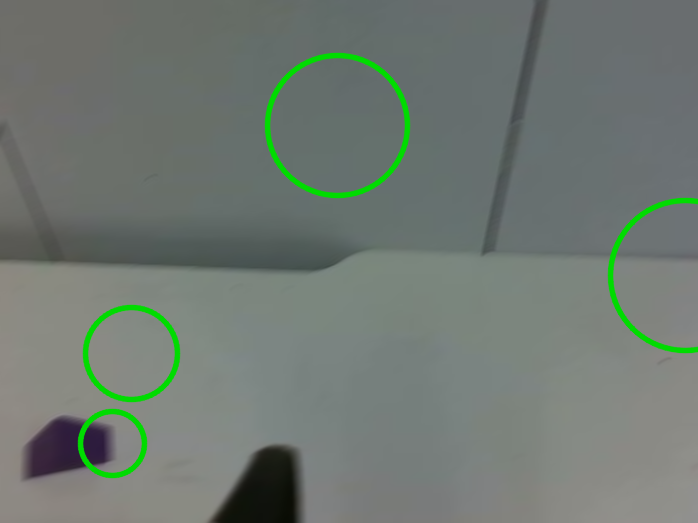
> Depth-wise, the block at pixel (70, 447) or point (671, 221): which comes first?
The block at pixel (70, 447).
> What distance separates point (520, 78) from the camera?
21.7 in.
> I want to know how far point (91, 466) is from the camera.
21.5 in.
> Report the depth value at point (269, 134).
23.8 in.
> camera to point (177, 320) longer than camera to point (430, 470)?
Yep.
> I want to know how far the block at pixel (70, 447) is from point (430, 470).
10.2 in.
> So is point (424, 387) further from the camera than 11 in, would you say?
Yep.
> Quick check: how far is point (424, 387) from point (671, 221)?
10.0 in.
